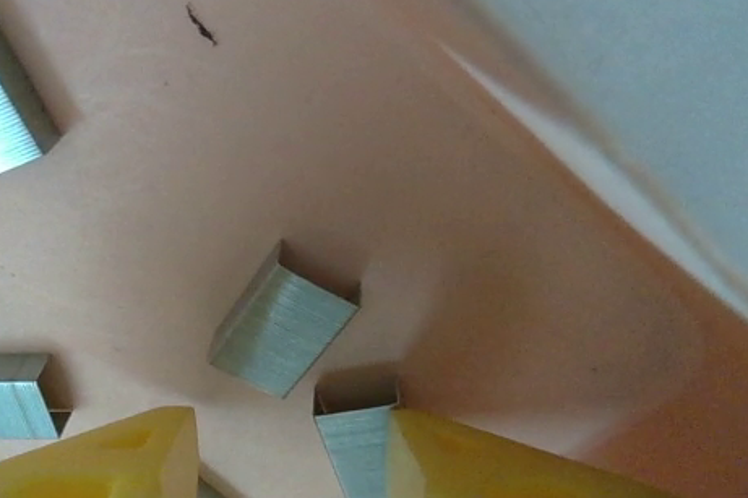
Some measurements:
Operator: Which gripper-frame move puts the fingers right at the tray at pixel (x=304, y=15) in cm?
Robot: 0.1 cm to the right / 6.0 cm up / 0.1 cm forward
